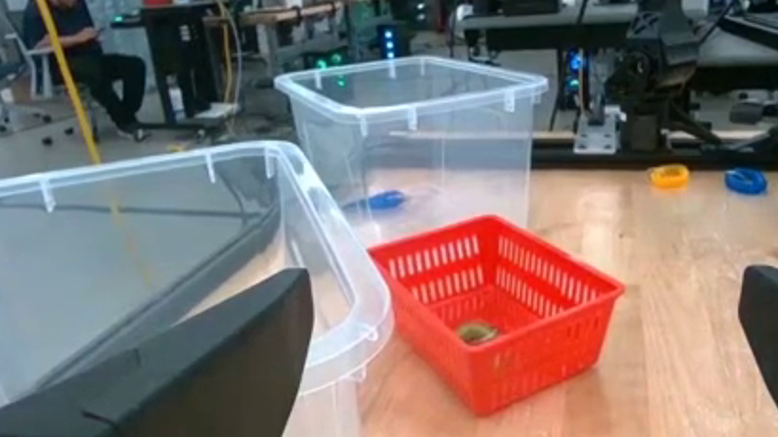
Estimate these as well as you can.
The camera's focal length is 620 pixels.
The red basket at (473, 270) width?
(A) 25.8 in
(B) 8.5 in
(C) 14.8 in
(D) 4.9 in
D

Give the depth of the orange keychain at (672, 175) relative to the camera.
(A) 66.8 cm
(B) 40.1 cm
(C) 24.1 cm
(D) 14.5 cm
A

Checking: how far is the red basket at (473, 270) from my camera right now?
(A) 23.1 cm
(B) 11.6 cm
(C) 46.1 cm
C

